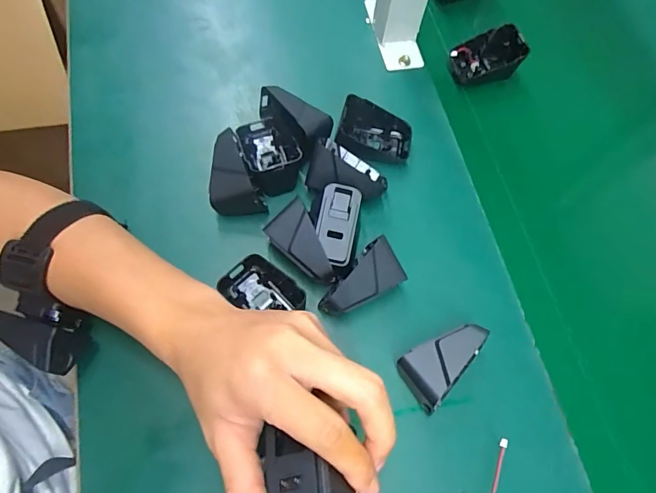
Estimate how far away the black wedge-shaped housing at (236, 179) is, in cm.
37.4
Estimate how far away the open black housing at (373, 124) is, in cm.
41.0
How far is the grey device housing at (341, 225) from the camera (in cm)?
35.5
